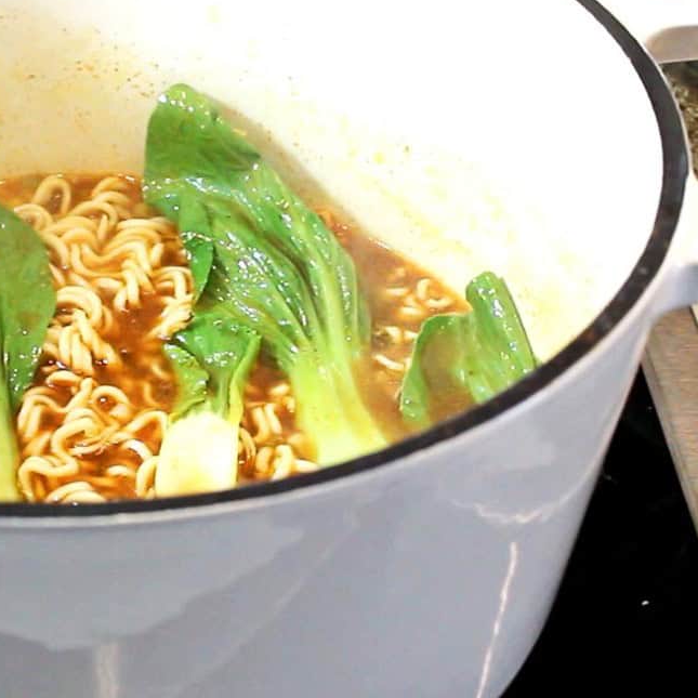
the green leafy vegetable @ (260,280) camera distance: 48.1 centimetres
